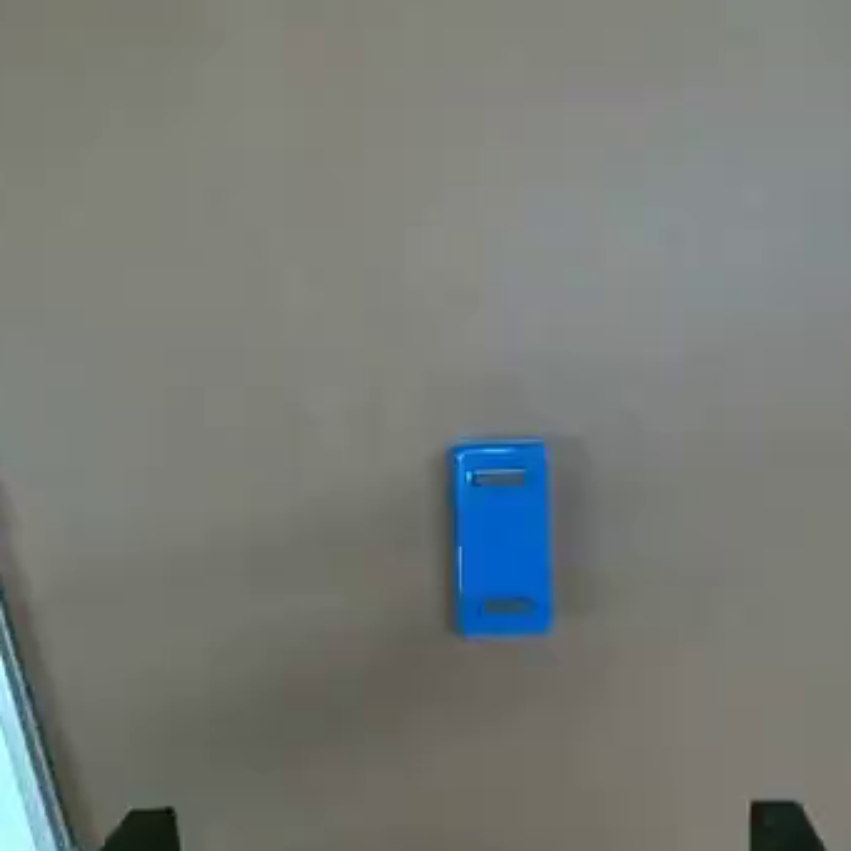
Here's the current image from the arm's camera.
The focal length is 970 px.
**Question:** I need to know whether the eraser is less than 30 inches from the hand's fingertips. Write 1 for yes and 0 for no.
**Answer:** 1

